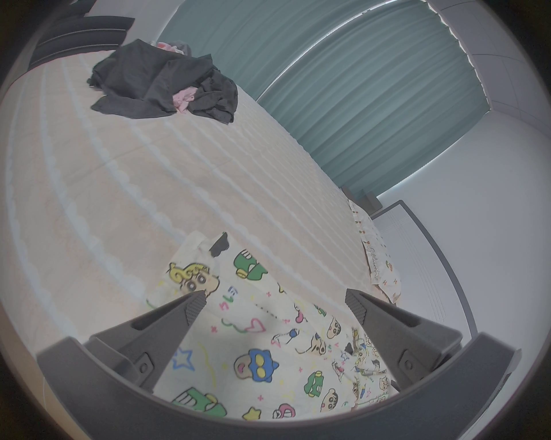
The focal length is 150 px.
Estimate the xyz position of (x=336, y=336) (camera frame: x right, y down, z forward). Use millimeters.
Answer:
(129, 240, 244)

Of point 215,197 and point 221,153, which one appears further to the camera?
point 221,153

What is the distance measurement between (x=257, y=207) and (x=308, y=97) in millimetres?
1403

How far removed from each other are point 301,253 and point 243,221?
5.90 inches

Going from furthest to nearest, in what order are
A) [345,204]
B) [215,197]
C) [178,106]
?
1. [345,204]
2. [178,106]
3. [215,197]

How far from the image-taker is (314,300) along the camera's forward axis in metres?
0.268

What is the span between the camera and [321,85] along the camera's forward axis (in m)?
1.012

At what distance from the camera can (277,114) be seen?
49.09 inches

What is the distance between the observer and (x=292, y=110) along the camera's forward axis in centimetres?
120.1

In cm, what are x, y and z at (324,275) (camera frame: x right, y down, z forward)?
(12.1, 13.5, 33.8)

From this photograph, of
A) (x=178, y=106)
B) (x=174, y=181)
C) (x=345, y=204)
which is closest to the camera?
(x=174, y=181)

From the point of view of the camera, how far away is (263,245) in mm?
255

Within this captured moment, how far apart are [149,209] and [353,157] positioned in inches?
66.28

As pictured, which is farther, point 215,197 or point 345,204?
point 345,204

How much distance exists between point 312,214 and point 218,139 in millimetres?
360

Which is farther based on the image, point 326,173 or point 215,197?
point 326,173

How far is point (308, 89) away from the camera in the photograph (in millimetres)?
1056

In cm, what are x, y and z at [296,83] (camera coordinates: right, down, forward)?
(19.9, -123.3, 104.1)

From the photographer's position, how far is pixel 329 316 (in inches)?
10.12

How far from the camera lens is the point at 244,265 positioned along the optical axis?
0.193 meters

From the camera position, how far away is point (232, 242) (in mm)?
197

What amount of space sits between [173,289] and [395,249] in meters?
1.362

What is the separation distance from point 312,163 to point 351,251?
0.714m
